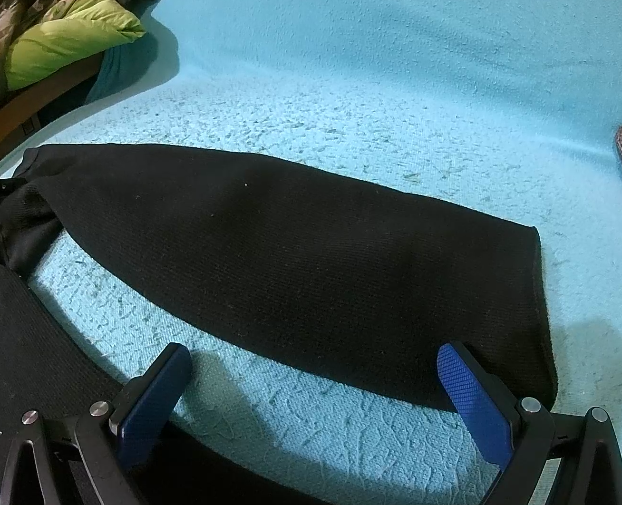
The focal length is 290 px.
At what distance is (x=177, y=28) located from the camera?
425 mm

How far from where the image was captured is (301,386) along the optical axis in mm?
99

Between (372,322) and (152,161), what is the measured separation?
0.185m

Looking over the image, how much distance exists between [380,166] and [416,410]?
156 mm

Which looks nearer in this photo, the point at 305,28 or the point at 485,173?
the point at 485,173

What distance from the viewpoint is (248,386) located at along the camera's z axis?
98 mm

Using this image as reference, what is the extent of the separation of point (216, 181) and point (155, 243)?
53mm

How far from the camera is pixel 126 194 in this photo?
6.13 inches

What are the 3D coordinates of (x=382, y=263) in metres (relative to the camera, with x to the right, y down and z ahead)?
(0.030, 0.004, 0.122)

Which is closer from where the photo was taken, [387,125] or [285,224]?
[285,224]

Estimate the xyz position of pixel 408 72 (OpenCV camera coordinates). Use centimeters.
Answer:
(13.8, -25.6, 34.3)

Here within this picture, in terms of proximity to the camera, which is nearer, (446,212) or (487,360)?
(487,360)

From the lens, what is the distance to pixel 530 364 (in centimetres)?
8.7

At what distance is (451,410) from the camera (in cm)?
8.7

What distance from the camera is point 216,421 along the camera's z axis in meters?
0.089

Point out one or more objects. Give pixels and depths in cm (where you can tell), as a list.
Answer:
- lime-green puffy jacket (64, 43)
- blanket (401, 52): 33.0 cm

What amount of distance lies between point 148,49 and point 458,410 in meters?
0.774

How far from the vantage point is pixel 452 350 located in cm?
9.1
